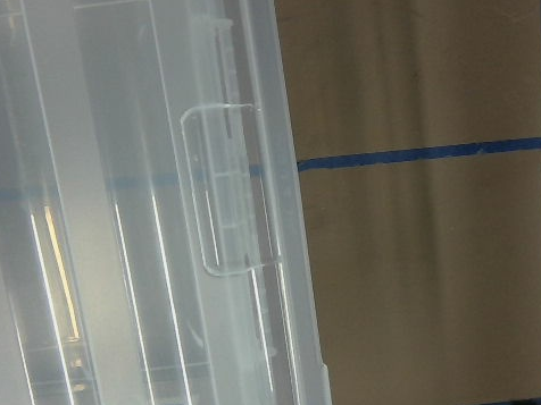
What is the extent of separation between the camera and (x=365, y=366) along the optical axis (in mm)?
467

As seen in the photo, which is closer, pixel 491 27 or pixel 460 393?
pixel 491 27

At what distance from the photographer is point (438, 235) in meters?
0.453

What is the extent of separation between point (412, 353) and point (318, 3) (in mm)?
312

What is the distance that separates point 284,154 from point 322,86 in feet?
0.602

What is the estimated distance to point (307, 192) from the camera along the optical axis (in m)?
0.451

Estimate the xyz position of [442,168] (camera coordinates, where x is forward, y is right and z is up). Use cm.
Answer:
(44.7, 14.8, 2.9)

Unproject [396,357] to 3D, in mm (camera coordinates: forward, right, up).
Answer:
(466, 113, -141)

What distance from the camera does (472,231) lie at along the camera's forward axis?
1.485ft

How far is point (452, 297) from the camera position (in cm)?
45.9

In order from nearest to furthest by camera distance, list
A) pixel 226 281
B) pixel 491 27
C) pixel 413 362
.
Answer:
1. pixel 226 281
2. pixel 491 27
3. pixel 413 362

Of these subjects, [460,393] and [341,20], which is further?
[460,393]

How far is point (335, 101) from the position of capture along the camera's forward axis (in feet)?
1.454

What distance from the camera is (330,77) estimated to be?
44.1 cm

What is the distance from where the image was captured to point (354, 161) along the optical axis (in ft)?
1.470

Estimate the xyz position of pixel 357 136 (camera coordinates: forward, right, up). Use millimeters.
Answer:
(446, 74, 56)

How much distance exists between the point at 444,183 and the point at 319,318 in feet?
0.528

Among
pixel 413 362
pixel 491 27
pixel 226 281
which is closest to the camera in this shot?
pixel 226 281

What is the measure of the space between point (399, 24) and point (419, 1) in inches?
0.96

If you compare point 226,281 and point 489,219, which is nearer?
point 226,281

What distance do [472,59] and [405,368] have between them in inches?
10.86

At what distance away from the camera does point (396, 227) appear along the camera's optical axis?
0.453 m

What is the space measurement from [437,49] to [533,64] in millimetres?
84
